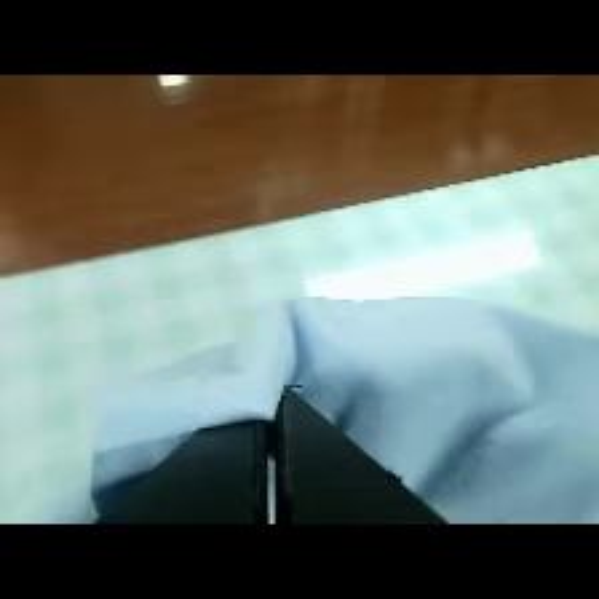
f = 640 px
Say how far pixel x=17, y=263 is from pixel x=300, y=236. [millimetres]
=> Best guess: 383 millimetres.
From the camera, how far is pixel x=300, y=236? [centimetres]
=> Roughly 90.9 centimetres.
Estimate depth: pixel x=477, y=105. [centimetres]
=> The depth is 110.2 centimetres.
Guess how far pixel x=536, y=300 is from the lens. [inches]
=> It's about 33.6 inches away.
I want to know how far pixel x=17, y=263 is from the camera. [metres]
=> The depth is 0.844 metres.
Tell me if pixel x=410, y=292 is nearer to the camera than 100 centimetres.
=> yes
